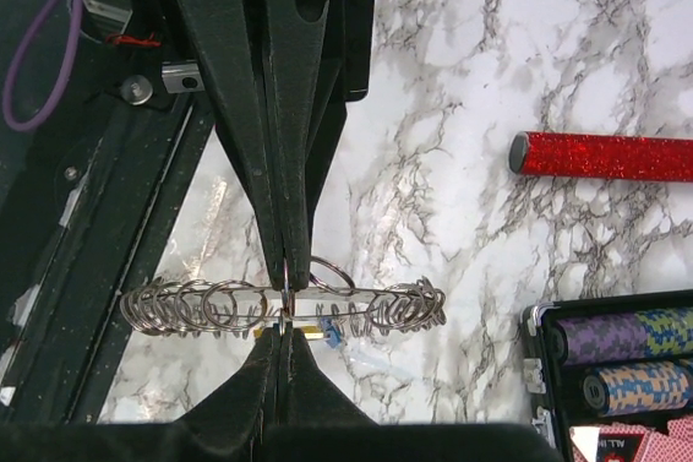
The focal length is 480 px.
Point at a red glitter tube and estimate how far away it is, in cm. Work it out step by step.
Position in the image: (539, 155)
Edges: (600, 178), (602, 137)
Span in pixels = sqrt((602 - 600)^2 + (178 - 137)^2) = 41 px
Physical span: about 3.7 cm
Depth = focal length * physical span / span in pixels = 480 * 3.7 / 41 = 43.3 cm
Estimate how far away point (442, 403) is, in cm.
42.1
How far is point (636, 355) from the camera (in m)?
0.394
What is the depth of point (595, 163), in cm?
42.8
